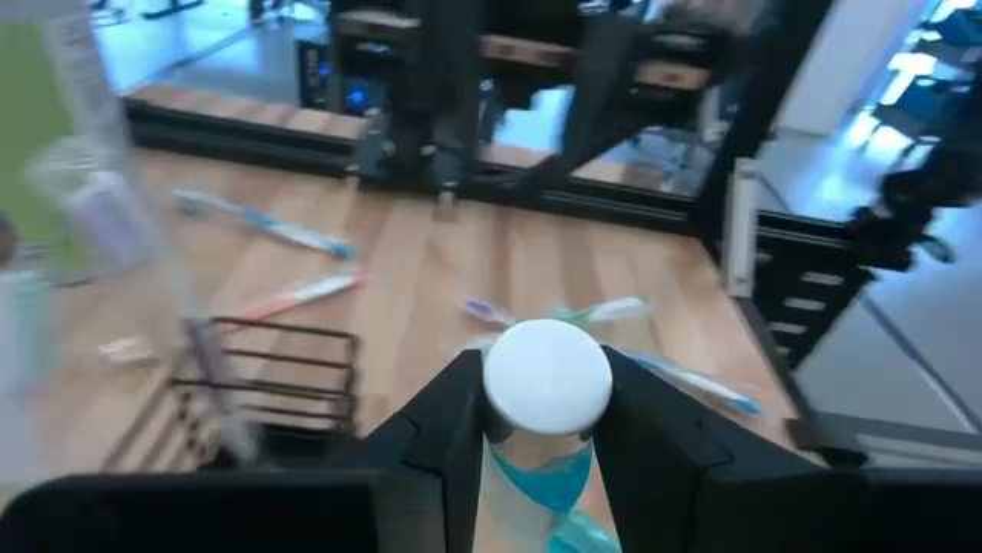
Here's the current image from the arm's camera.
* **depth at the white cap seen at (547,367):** 9 centimetres
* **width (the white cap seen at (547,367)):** 2 centimetres
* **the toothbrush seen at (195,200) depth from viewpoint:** 47 centimetres
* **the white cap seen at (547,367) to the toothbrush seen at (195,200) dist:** 49 centimetres
